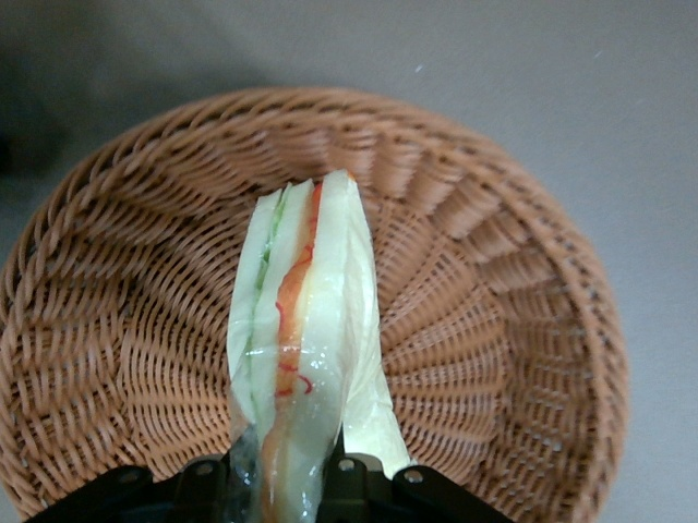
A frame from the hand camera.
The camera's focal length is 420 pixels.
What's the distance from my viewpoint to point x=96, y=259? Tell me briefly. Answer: About 20.1 centimetres.
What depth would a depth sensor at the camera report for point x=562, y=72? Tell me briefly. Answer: It's about 21.6 centimetres away.
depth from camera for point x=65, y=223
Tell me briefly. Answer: Depth: 17.5 centimetres.
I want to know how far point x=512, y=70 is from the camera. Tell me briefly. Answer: About 21.5 centimetres from the camera.
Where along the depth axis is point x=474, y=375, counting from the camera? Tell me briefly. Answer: Maybe 23.2 centimetres.
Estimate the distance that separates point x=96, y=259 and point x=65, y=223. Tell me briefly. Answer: It's about 3.0 centimetres.
